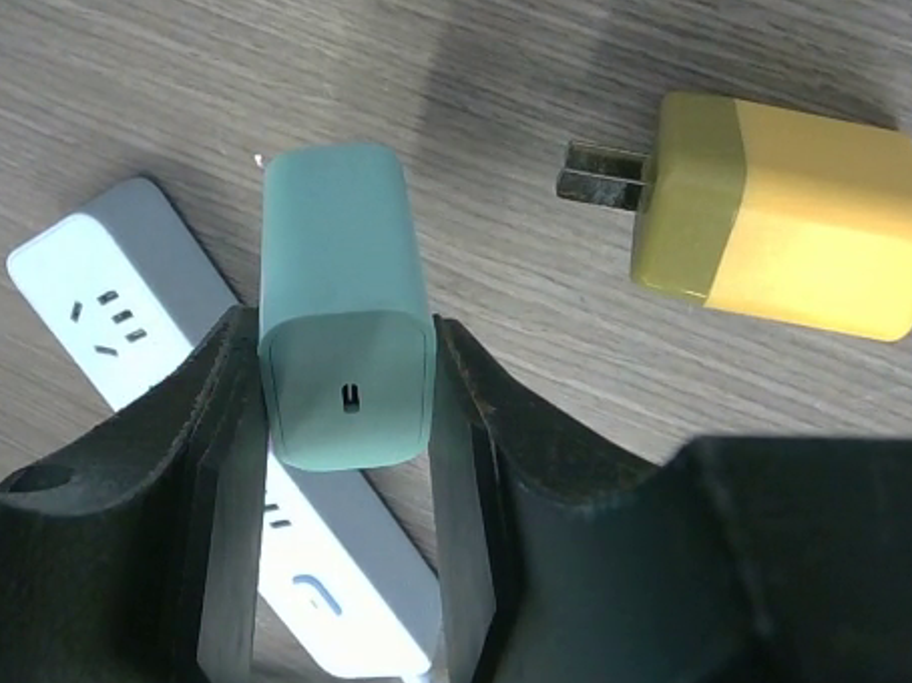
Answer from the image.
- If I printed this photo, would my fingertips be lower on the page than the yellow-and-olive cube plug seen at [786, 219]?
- yes
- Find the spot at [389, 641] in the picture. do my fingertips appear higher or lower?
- higher
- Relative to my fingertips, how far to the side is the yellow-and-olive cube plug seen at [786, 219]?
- right by 6.9 centimeters
